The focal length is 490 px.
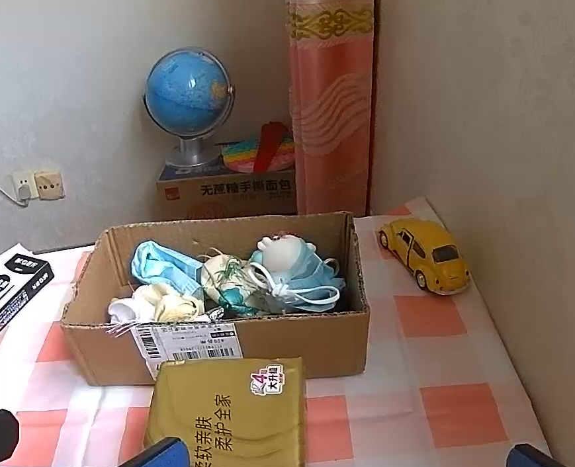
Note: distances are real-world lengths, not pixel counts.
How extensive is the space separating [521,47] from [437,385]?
0.900ft

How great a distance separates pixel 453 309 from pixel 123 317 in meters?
0.28

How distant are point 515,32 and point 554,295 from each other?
211mm

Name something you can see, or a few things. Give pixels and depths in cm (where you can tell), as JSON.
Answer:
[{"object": "gold tissue pack", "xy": [241, 447], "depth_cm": 24.7}, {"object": "yellow toy car", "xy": [427, 255], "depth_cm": 44.0}, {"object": "small plush doll", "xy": [284, 255]}, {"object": "cardboard box", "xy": [301, 341], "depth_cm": 33.6}]

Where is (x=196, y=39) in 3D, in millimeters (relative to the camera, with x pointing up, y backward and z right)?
(508, -1197, -242)

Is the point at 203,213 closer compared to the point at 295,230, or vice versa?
the point at 295,230

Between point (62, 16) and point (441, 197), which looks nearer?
point (441, 197)

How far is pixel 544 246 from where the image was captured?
0.32 metres

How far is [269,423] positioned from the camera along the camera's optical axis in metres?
0.26

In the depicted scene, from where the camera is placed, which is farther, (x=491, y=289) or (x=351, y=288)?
(x=491, y=289)

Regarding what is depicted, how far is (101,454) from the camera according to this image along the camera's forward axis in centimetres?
31.5

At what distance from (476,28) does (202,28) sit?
3.028 feet

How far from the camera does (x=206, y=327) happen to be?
329 millimetres

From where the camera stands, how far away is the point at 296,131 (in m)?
0.93

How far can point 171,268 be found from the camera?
0.41 metres

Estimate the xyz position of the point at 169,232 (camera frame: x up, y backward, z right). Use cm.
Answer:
(0.3, -44.6, -10.9)

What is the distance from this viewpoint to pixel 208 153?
1.24 metres

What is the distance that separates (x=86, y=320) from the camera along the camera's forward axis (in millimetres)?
374
